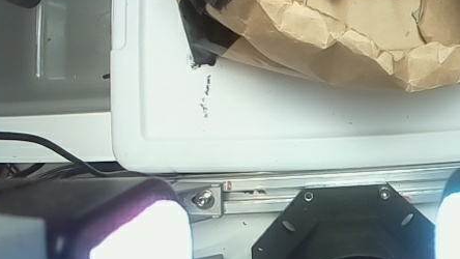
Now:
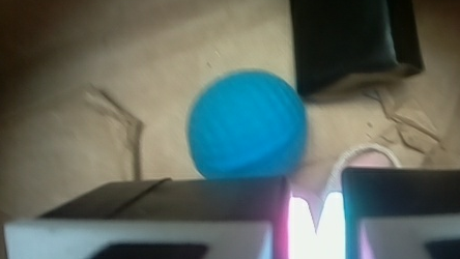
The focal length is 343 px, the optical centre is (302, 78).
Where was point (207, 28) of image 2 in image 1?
out of view
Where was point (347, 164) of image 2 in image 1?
out of view
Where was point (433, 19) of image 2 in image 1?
out of view
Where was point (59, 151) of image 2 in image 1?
out of view
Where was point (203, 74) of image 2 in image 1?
out of view
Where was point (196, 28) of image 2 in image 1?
out of view
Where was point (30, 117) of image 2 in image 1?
out of view
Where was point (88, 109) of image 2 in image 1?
out of view
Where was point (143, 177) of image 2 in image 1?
out of view
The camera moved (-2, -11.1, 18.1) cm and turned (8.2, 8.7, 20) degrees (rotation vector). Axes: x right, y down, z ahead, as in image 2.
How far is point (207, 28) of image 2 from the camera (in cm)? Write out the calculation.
In image 1: out of view, so can't triangulate
Depth by eye ≈ 13.7 cm
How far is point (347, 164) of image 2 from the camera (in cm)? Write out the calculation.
In image 1: out of view, so can't triangulate
Depth by eye ≈ 12.9 cm
